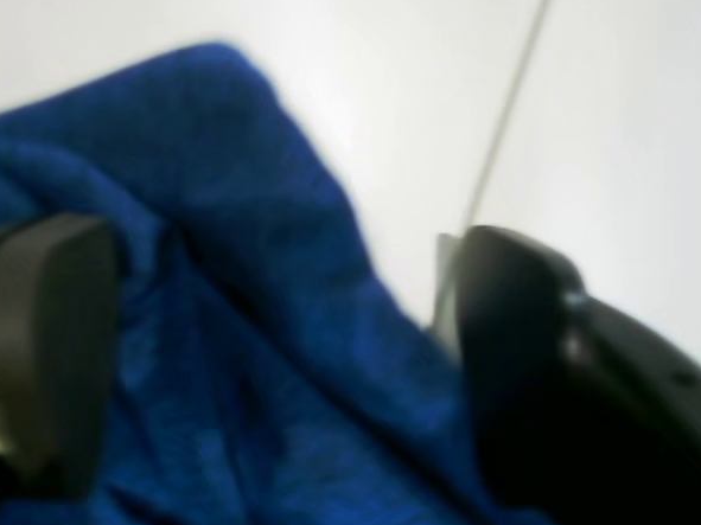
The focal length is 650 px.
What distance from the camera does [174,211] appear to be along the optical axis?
0.131m

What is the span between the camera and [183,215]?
131 millimetres

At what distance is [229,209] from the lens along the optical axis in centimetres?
13.1

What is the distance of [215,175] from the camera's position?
0.131 meters

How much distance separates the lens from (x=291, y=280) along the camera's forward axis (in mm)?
131
